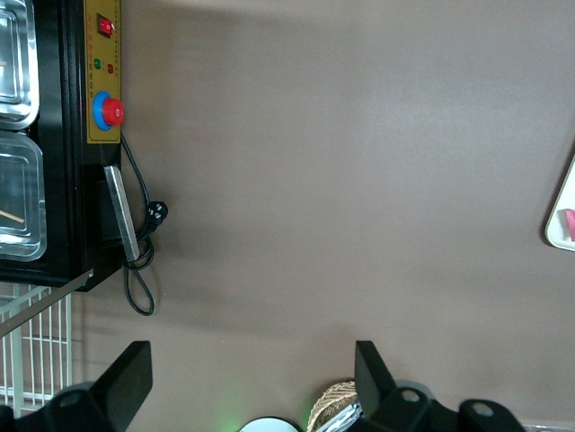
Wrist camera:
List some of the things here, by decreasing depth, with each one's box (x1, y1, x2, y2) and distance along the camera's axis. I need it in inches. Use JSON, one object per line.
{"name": "white wire basket", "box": [0, 283, 73, 418], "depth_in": 27.6}
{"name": "woven wicker basket", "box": [306, 381, 358, 432], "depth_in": 25.5}
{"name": "clear plastic container", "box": [0, 131, 46, 261], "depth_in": 19.1}

